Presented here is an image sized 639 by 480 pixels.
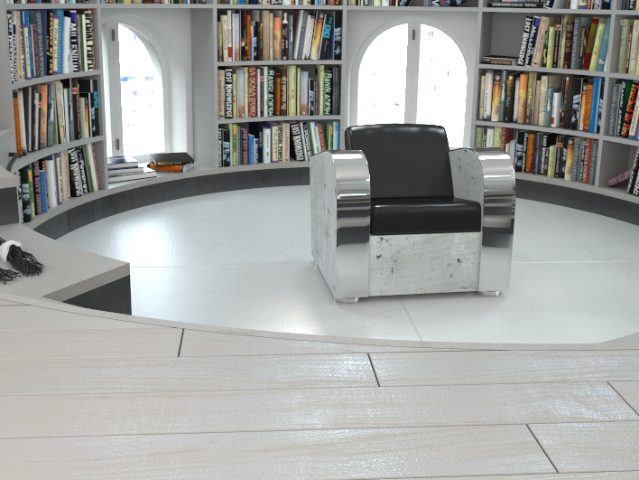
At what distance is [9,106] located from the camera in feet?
12.5

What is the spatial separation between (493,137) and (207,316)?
2950 millimetres

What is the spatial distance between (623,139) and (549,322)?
78.1 inches

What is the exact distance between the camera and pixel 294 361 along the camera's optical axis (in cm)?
144

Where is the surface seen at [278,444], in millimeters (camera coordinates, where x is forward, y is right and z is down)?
(1179, -60, 295)

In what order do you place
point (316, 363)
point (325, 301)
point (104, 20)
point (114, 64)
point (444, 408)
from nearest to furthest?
point (444, 408) < point (316, 363) < point (325, 301) < point (104, 20) < point (114, 64)

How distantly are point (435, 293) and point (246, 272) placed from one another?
932 millimetres

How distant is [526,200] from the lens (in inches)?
217

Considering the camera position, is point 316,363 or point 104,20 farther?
point 104,20

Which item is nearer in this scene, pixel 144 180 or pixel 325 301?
pixel 325 301

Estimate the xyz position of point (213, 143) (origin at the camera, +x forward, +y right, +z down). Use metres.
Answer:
(5.48, -0.73, -0.67)

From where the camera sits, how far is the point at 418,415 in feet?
4.16

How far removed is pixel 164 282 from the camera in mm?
3822

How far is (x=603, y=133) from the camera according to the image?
198 inches

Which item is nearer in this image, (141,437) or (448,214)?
(141,437)

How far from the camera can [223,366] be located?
1.42 metres

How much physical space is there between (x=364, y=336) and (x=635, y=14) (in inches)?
111

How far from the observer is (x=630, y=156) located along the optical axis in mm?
5260

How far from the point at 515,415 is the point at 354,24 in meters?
4.97

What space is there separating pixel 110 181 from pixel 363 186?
7.18 feet

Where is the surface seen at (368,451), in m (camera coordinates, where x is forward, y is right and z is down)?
(1.17, 0.07, 0.30)

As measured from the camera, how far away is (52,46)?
4.27 metres

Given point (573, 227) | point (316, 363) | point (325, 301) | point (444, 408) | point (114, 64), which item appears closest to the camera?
point (444, 408)
